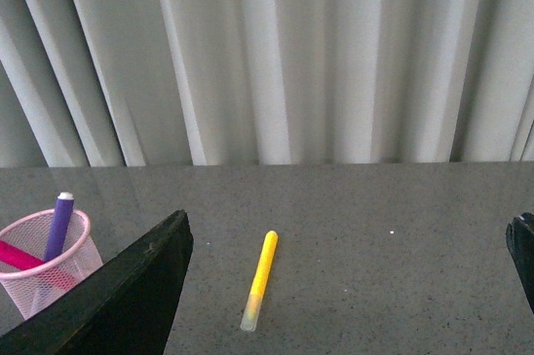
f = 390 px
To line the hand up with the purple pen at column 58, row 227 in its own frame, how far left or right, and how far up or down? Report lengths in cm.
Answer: The gripper should go 27.0 cm to the left and 21.0 cm down.
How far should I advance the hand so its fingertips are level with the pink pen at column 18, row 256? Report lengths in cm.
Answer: Approximately 17.9 cm.
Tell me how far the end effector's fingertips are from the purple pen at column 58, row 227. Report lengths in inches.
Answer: Roughly 16.0 in.
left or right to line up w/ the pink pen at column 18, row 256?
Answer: Confirmed: left.
